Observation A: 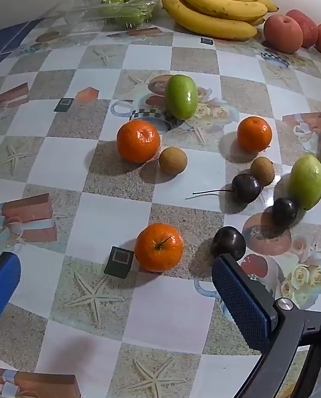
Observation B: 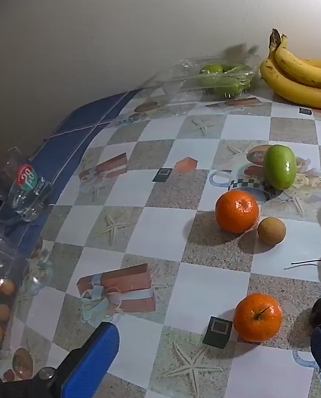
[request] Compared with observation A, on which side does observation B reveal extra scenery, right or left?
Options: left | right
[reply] left
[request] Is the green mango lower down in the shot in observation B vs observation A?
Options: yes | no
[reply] yes
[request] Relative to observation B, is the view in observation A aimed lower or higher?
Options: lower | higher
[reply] lower
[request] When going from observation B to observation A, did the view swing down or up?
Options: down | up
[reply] down
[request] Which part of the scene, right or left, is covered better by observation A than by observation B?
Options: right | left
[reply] right
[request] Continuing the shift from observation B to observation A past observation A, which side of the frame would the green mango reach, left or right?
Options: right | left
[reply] left
